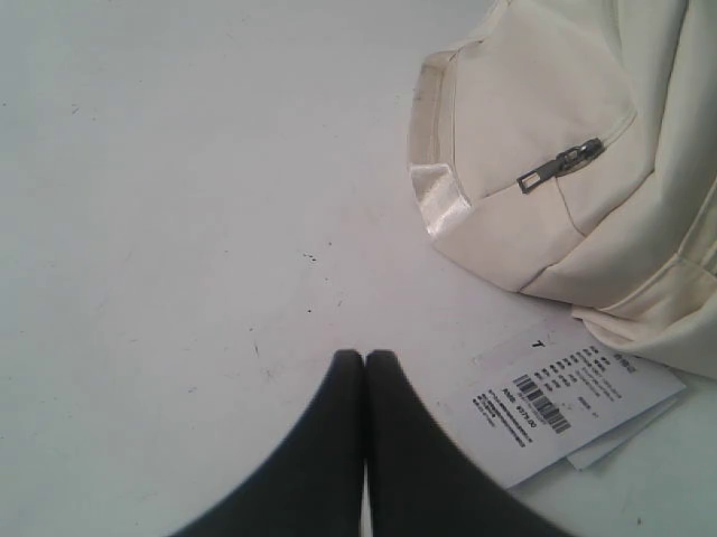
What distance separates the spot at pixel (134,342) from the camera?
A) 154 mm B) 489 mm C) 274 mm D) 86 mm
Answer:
C
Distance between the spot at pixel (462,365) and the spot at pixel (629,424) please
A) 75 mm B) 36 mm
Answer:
A
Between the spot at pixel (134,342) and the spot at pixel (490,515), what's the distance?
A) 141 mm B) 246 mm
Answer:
B
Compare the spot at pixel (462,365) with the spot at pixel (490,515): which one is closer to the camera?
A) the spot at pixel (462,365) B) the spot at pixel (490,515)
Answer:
B
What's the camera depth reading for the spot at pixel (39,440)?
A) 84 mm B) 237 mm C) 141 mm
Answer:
B
